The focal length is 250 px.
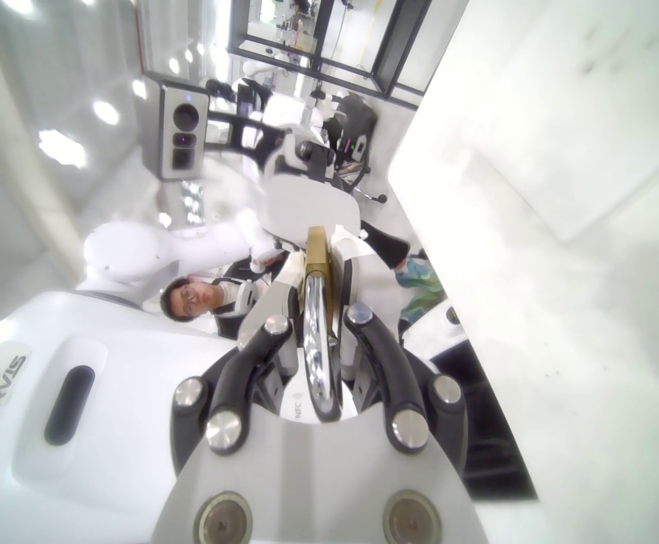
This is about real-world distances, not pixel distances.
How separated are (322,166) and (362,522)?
167 mm

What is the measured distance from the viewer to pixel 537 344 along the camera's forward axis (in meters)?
0.214

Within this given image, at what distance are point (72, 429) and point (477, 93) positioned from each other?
1.879 ft

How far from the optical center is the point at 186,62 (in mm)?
4291

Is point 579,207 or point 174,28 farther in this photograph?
point 174,28

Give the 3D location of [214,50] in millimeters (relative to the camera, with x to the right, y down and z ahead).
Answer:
(-1889, -3563, 3961)

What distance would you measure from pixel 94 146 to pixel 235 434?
5.149m

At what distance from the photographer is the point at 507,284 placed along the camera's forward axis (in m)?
0.250

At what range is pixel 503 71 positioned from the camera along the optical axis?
274 millimetres

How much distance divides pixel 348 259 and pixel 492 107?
32.6 cm

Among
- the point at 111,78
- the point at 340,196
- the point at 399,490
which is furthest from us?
the point at 111,78

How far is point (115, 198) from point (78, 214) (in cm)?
54.7

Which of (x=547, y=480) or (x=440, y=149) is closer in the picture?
(x=547, y=480)

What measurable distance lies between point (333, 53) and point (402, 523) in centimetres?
406.6

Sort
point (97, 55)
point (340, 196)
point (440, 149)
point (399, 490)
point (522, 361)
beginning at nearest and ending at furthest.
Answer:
point (399, 490) < point (340, 196) < point (522, 361) < point (440, 149) < point (97, 55)

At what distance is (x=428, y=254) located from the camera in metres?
0.377

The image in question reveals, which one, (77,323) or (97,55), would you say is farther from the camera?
(97,55)

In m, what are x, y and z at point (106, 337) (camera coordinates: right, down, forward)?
(-0.233, 0.081, 0.248)

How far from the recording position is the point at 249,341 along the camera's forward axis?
0.260ft

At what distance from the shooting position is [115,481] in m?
0.193

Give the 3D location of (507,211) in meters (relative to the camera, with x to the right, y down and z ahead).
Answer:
(0.195, -0.053, 0.258)

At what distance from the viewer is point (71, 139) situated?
120.99 inches

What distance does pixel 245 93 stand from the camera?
79.60 inches
